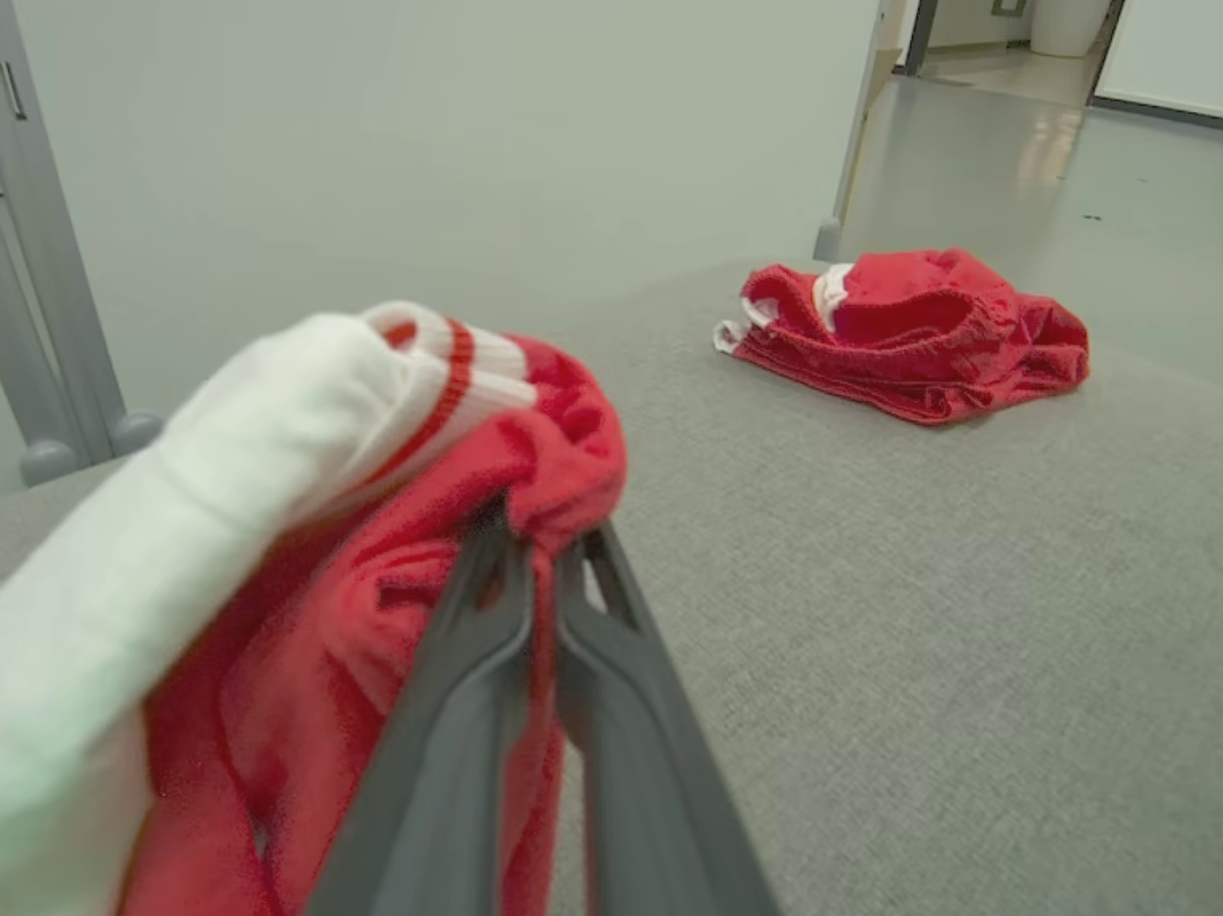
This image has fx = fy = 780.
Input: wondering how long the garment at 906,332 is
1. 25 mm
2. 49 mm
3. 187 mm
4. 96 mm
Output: 3
